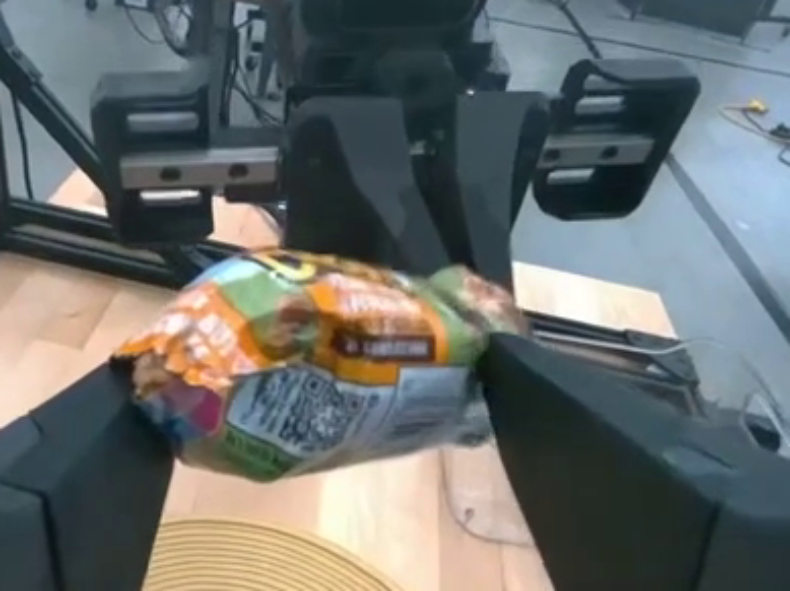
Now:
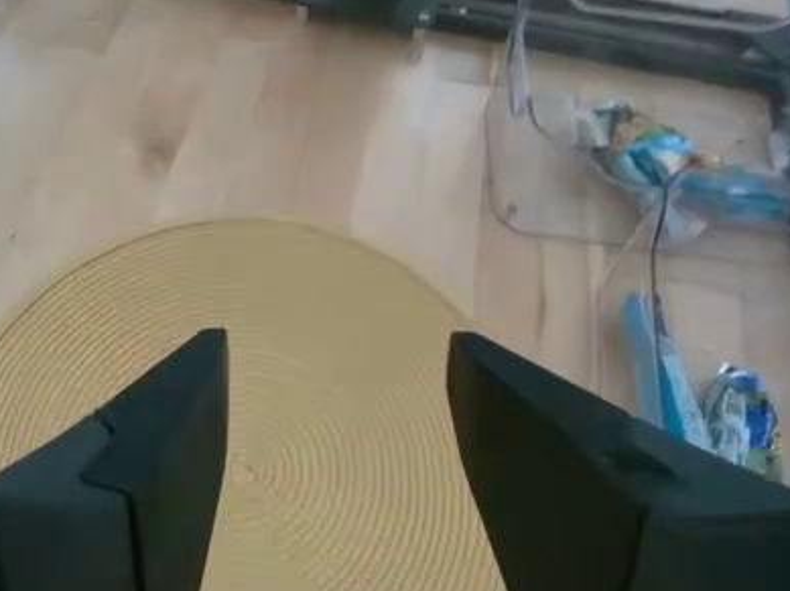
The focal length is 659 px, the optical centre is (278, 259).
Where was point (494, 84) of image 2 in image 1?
hidden
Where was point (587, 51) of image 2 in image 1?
hidden
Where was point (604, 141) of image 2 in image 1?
hidden
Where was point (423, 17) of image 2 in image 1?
hidden
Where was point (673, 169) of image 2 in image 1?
hidden
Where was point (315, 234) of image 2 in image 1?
[282, 537]
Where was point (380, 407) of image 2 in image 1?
out of view
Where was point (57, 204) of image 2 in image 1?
hidden
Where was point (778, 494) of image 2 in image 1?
on the gripper
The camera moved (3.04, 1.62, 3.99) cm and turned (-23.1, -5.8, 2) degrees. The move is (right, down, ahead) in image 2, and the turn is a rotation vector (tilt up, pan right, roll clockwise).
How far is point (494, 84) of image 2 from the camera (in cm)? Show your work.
Same point in image 1: hidden, so can't triangulate
Depth: about 55.9 cm
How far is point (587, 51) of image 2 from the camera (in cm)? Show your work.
Same point in image 1: hidden, so can't triangulate
Depth: about 57.6 cm
